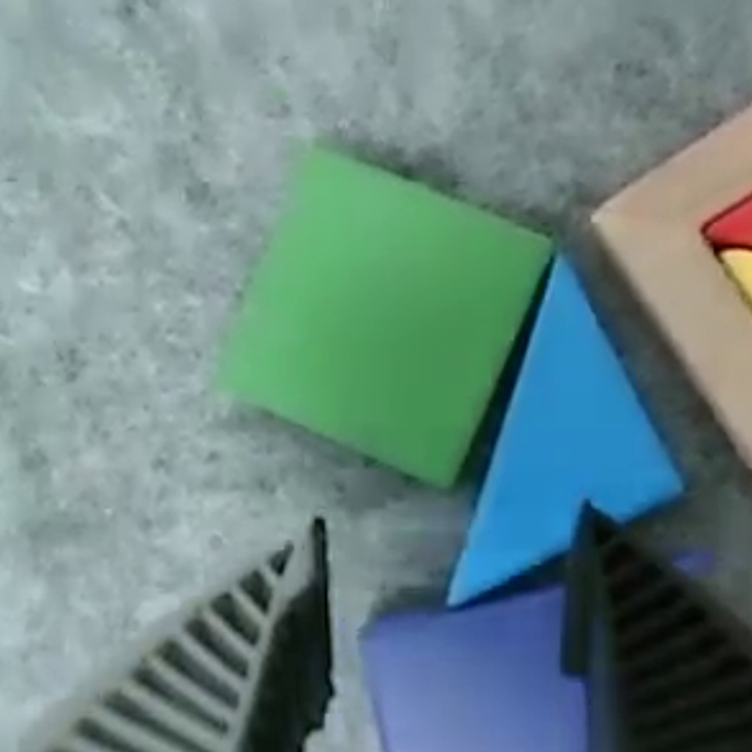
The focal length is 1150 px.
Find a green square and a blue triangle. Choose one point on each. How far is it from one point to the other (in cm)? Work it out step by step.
Green square: at (392, 290), depth ≈ 15.2 cm
Blue triangle: at (579, 438), depth ≈ 15.0 cm
Difference across the image ≈ 3.1 cm
Depth difference = 15.2 - 15.0 = 0.2 cm
Straight-line distance = √(difference across the image² + depth difference²) = √(3.1² + 0.2²) = 3.1 cm
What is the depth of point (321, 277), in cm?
15.3
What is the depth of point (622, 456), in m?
0.150
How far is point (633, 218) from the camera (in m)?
0.151
